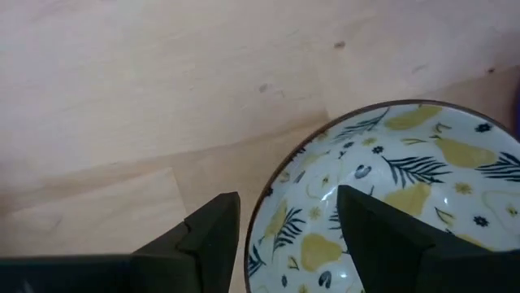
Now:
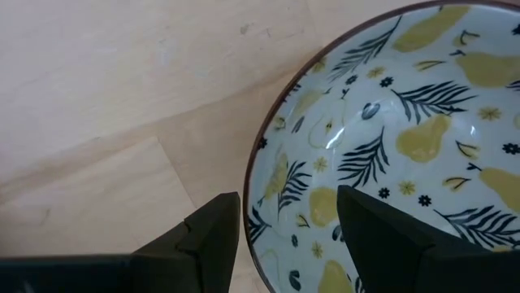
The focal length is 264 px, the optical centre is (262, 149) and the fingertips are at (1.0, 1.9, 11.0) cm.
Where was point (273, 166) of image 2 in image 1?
[274, 210]
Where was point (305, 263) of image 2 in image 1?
out of view
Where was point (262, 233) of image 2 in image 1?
[258, 269]
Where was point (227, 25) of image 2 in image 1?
[248, 83]
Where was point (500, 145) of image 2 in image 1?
[471, 216]
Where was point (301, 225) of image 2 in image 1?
[291, 267]
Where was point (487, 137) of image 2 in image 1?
[460, 208]
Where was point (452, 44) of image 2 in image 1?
[430, 130]
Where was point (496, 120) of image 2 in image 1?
[468, 194]
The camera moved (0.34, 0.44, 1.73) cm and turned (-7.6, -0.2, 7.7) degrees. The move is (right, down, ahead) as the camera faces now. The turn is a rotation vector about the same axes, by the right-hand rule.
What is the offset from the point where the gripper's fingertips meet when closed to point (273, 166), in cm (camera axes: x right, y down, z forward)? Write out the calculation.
In image 1: (274, 210)
Lens distortion: small
With the camera's turn undone = (274, 210) rotated by (7.6, 0.2, -7.7) degrees = (280, 172)
Disparity in x = 280 − 273 = 7 px, too small to triangulate
Depth ≈ 10.4 cm
Right of the camera = (x − centre x) × depth / focal length = (273 − 262) × 10.4 / 264 = 0.4 cm
Down from the camera = (y − centre y) × depth / focal length = (166 − 149) × 10.4 / 264 = 0.7 cm
Offset = (right, down, depth) − fingertips = (0.4, 0.7, 10.4) − (1.0, 1.9, 11.0) = (-0.6, -1.2, -0.6) cm
Between the fingers? maybe
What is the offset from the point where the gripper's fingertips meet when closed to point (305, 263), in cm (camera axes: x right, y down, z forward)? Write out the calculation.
In image 1: out of view, so can't triangulate
Depth ≈ 11.8 cm
Right of the camera = (x − centre x) × depth / focal length = (305 − 262) × 11.8 / 264 = 1.9 cm
Down from the camera = (y − centre y) × depth / focal length = (263 − 149) × 11.8 / 264 = 5.1 cm
Offset = (right, down, depth) − fingertips = (1.9, 5.1, 11.8) − (1.0, 1.9, 11.0) = (0.9, 3.2, 0.8) cm
Between the fingers? no
